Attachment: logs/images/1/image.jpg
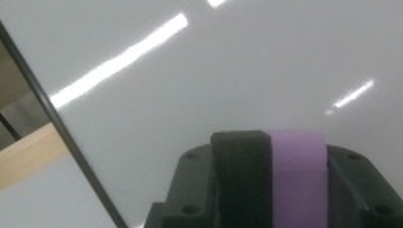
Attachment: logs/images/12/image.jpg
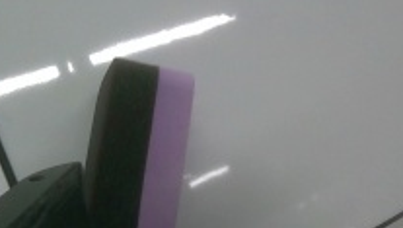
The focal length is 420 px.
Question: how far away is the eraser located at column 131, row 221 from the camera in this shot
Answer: Along the camera's viewing axis, the eraser located at column 131, row 221 is 12.1 cm out.

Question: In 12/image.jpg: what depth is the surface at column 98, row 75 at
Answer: Measured from the camera, the surface at column 98, row 75 is 18.8 cm away.

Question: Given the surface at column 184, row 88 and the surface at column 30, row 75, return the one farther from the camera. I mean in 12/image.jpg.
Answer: Looking at the surface at column 184, row 88 and the surface at column 30, row 75, the one further back is the surface at column 30, row 75.

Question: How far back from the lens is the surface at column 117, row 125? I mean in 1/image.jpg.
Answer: The surface at column 117, row 125 lies at roughly 14.9 cm from the camera.

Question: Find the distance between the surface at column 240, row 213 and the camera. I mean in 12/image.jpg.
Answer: The distance from the camera to the surface at column 240, row 213 is 19.6 cm.

